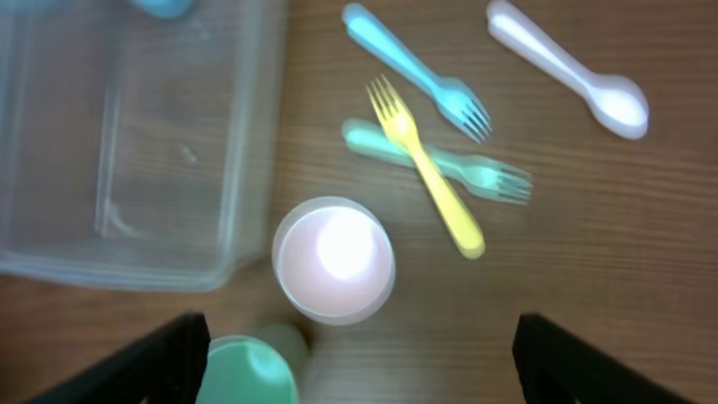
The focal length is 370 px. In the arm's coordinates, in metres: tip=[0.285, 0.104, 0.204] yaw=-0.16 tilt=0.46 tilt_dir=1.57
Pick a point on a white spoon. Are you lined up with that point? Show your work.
White spoon: at (614, 97)
Going straight down, the gripper lands at: (376, 248)
Error right in the image ≈ 0.192 m
Error up in the image ≈ 0.127 m
Image right, in the arm's axes = (cos(yaw), sin(yaw)) = (cos(-0.16), sin(-0.16)) = (0.987, -0.159)
Image up, in the arm's axes = (-sin(yaw), cos(yaw)) = (0.159, 0.987)
Move = error right · image right + error up · image up = 0.192 · (0.987, -0.159) + 0.127 · (0.159, 0.987) = (0.210, 0.095) m
New position = tip + move = (0.285, 0.104) + (0.210, 0.095) = (0.495, 0.199) m
Distance to move = √(0.210² + 0.095²) = 0.230 m
Lined up (within 0.02 m)? 0.230 ≥ 0.02, so no
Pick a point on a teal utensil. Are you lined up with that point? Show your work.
Teal utensil: at (497, 181)
Going straight down, the gripper lands at: (376, 248)
Error right in the image ≈ 0.101 m
Error up in the image ≈ 0.059 m
Image right, in the arm's axes = (cos(yaw), sin(yaw)) = (cos(-0.16), sin(-0.16)) = (0.987, -0.159)
Image up, in the arm's axes = (-sin(yaw), cos(yaw)) = (0.159, 0.987)
Move = error right · image right + error up · image up = 0.101 · (0.987, -0.159) + 0.059 · (0.159, 0.987) = (0.109, 0.042) m
New position = tip + move = (0.285, 0.104) + (0.109, 0.042) = (0.394, 0.146) m
Distance to move = √(0.109² + 0.042²) = 0.117 m
Lined up (within 0.02 m)? 0.117 ≥ 0.02, so no
